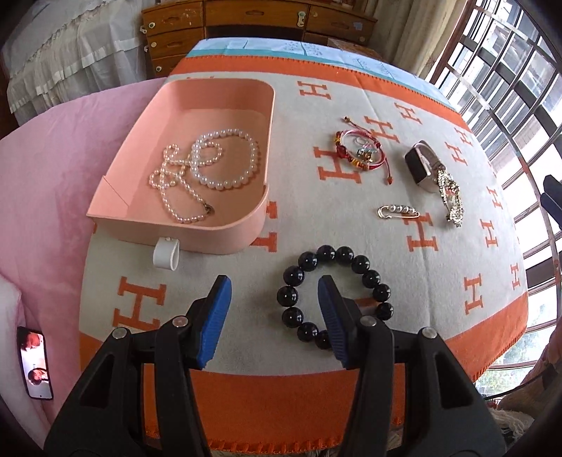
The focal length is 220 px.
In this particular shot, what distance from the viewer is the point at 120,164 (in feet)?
0.449

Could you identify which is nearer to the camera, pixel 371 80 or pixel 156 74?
pixel 371 80

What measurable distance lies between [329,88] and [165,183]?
0.855 feet

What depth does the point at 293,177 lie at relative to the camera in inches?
7.39

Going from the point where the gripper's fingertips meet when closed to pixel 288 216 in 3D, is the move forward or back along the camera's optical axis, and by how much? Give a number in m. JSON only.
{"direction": "forward", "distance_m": 0.041}

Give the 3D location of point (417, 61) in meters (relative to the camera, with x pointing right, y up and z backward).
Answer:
(0.511, 0.578, -0.489)

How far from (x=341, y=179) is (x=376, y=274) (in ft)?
0.299

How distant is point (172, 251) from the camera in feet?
0.397

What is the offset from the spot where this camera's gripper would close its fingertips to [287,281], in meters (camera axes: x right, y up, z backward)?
(0.009, -0.006, -0.014)

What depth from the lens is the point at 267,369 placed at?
12.3cm

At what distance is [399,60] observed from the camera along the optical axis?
59.5 cm

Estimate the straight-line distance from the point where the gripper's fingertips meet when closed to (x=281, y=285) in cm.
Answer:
2.1

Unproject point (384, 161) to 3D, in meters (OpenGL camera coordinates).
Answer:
(0.118, 0.066, -0.208)

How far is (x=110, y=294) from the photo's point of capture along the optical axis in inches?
5.07

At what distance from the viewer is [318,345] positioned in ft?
0.418

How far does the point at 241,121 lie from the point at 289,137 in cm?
5.4

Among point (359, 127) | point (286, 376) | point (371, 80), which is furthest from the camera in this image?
point (371, 80)

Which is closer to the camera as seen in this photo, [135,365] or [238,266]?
[135,365]

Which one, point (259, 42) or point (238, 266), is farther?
point (259, 42)

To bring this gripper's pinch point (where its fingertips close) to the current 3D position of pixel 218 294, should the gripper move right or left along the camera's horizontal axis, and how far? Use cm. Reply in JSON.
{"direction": "left", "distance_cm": 2.7}

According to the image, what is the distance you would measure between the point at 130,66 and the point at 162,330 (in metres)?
1.427

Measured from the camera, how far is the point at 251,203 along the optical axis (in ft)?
0.554

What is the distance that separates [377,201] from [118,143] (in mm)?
493

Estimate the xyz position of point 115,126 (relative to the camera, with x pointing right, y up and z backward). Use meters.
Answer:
(-0.394, 0.234, -0.383)

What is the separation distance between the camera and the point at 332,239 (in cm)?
16.6

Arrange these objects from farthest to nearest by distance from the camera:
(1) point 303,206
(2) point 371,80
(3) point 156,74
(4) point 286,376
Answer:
(3) point 156,74, (2) point 371,80, (1) point 303,206, (4) point 286,376

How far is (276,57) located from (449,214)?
0.358 meters
